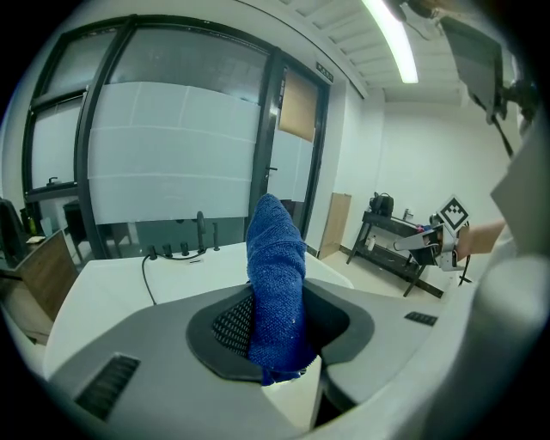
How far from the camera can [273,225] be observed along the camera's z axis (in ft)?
0.351

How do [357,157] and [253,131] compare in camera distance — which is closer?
[253,131]

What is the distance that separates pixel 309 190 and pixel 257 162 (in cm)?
87.7

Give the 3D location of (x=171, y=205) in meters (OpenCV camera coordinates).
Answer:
(-0.880, -0.113, 0.906)

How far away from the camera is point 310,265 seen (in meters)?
0.860

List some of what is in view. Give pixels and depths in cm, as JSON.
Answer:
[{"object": "blue cloth", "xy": [277, 284], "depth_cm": 8.6}]

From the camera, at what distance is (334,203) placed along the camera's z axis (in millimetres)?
1624

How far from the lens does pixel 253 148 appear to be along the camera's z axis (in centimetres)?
114.8

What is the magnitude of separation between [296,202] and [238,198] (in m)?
0.790

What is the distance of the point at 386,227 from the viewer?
1322mm

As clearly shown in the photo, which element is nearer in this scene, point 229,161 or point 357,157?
point 229,161

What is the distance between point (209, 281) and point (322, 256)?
159.6 cm

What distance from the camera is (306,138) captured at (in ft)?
4.685

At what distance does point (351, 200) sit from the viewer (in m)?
1.909

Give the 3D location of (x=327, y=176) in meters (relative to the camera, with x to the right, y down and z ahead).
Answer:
(0.667, -0.563, 1.596)

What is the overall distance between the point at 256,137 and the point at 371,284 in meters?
2.161

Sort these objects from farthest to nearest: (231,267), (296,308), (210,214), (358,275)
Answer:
(358,275) → (210,214) → (231,267) → (296,308)

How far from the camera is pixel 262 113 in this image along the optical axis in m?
1.036
